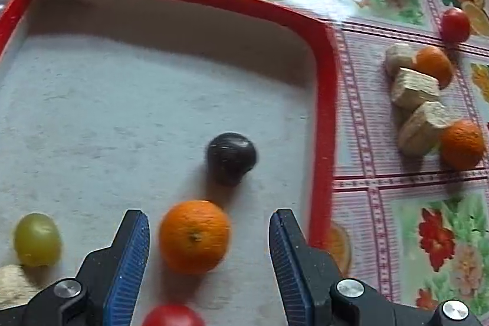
Prompt: 6 cm: is the small orange citrus at x=194, y=229 wider than that?
[A] Yes [B] No
Response: [B] No

Prompt: Determine whether the red-rimmed tray or the small orange citrus at x=194, y=229 is closer to the camera.
[A] the red-rimmed tray [B] the small orange citrus
Response: [B] the small orange citrus

Prompt: How much distance separates the camera from the green grape?
[A] 15.2 cm [B] 23.3 cm
Response: [A] 15.2 cm

